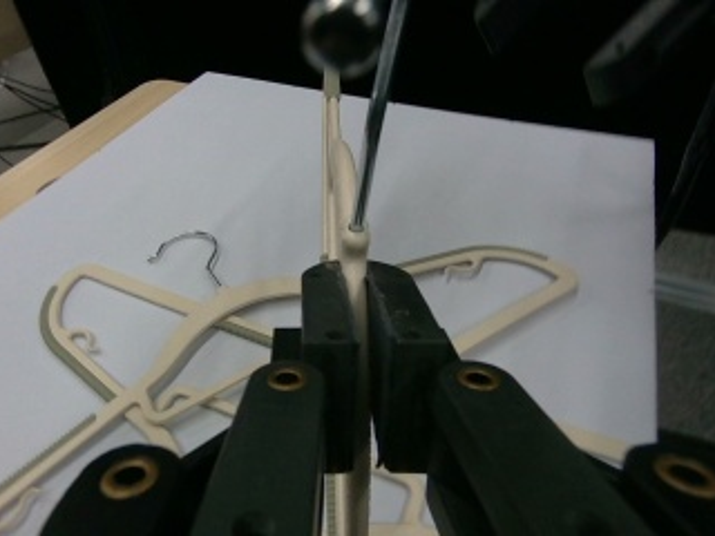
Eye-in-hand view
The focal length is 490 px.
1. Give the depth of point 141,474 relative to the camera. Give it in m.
0.056m
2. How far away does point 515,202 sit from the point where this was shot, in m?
0.416m
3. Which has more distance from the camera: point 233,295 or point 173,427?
Point 233,295
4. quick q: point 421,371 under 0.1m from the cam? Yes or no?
Yes
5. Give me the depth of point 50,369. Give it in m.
0.289m
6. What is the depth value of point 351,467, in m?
0.080m
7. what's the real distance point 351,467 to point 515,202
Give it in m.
0.371m
